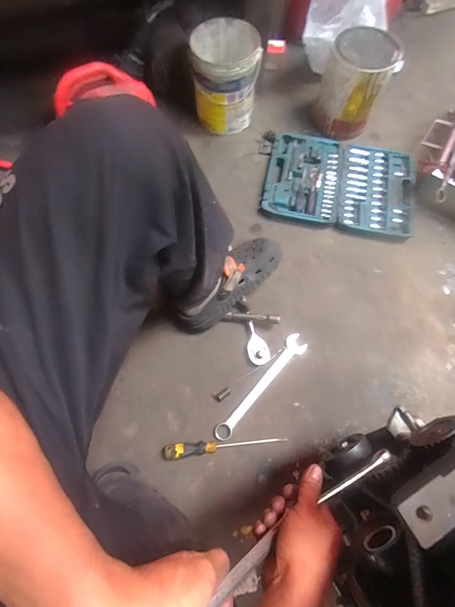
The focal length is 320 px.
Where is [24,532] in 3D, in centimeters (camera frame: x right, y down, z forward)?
(-12.7, 14.3, 19.8)

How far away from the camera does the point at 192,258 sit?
46.9cm

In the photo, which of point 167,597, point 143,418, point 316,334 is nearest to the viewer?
point 167,597

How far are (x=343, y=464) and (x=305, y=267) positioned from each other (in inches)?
19.28

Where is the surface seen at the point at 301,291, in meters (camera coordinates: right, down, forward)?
(0.185, -0.030, 0.800)

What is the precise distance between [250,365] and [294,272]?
10.50 inches

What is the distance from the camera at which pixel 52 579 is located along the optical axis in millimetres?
192

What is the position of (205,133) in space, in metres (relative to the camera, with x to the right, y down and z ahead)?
(-0.066, -0.514, 0.970)

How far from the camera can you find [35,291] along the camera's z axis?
0.968 feet

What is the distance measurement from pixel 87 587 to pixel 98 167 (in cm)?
29.4

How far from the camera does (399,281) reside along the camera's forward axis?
31.86 inches

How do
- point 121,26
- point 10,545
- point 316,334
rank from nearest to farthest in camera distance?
point 10,545 < point 316,334 < point 121,26

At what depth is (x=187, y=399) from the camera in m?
0.699

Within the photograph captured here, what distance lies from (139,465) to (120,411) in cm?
11.5

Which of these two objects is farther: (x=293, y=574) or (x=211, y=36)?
(x=211, y=36)

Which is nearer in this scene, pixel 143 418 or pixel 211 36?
pixel 143 418

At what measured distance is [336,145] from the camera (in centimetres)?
93.6

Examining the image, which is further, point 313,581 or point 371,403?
point 371,403

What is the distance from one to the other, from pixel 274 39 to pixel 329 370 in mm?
1075

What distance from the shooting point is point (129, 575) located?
215mm

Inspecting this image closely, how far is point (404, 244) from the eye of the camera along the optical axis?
2.745 feet

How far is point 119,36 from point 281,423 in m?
1.096

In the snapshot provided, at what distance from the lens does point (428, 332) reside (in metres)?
0.762
